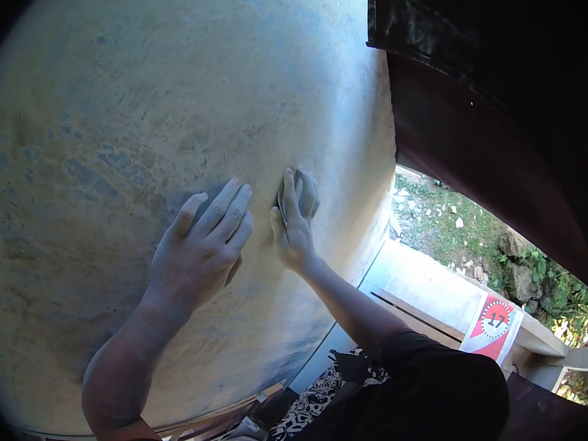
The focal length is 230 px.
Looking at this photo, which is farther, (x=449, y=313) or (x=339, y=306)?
(x=449, y=313)

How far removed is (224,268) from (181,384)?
0.346 meters

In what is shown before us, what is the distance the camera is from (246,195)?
275 millimetres

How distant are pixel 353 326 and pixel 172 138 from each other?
0.401 metres

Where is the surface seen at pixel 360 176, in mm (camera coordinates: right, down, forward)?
(181, -121, 593)

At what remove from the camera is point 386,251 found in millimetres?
1460

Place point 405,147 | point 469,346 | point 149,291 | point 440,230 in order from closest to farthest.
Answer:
point 149,291 < point 405,147 < point 469,346 < point 440,230

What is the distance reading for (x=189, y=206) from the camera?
0.675 feet

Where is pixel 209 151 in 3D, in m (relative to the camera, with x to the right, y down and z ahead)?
(-0.092, -0.075, 0.226)

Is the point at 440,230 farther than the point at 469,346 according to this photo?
Yes

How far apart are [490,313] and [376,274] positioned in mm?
860

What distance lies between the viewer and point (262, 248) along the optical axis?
0.378m

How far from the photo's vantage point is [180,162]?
0.667ft

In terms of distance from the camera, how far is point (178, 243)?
21.0 centimetres

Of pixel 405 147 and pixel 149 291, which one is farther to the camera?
pixel 405 147

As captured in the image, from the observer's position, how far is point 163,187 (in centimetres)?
19.8

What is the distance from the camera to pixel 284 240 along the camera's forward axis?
361mm

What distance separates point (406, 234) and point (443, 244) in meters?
0.403

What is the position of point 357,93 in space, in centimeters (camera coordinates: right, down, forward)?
(13.2, -26.6, 40.5)

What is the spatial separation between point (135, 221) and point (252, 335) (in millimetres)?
428

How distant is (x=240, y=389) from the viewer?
0.610m

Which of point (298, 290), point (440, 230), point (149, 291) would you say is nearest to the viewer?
point (149, 291)

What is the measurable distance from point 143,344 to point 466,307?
1.532 m
